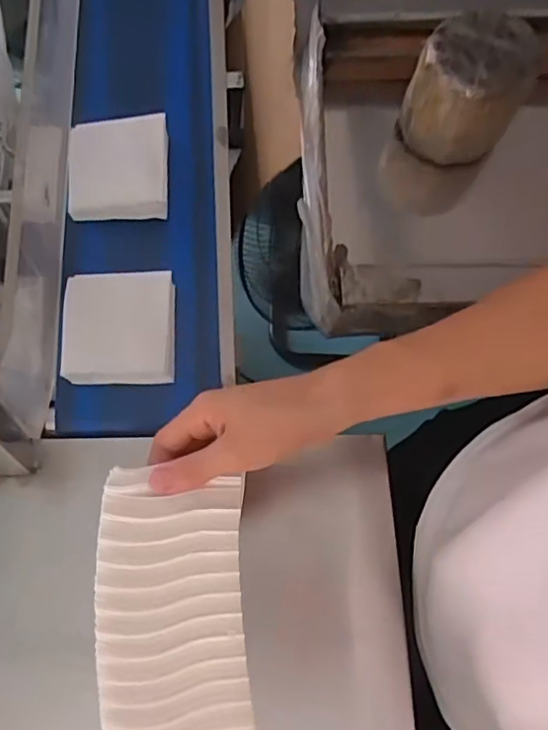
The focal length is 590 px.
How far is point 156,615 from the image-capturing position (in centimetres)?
35.1

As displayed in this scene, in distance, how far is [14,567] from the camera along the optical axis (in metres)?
0.434

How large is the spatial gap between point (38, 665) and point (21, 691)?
0.025 metres

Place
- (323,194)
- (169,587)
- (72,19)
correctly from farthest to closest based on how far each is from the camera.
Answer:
(72,19), (323,194), (169,587)

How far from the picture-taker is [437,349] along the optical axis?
386 millimetres

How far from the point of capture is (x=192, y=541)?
14.68 inches

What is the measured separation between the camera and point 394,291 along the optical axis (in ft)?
1.547

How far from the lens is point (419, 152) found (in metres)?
0.578

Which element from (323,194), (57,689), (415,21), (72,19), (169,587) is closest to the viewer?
(169,587)

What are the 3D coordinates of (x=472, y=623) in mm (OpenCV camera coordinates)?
(116, 160, 359)

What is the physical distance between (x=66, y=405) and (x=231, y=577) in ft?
0.748

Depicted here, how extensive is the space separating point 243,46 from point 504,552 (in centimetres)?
61.3

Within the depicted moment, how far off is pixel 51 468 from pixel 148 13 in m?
0.547

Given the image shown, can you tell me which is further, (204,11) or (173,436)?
(204,11)

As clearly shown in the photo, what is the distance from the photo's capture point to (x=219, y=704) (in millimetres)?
335

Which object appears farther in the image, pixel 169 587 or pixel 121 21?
pixel 121 21

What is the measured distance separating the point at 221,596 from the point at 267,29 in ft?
1.894

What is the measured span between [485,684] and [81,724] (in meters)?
0.284

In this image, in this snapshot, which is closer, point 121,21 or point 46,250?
point 46,250

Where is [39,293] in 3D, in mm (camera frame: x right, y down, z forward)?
(-204, -57, 496)

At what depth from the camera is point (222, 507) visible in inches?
15.22

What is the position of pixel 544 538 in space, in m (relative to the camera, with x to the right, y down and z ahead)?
(0.130, 0.090, 0.307)

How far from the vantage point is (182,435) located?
406 mm
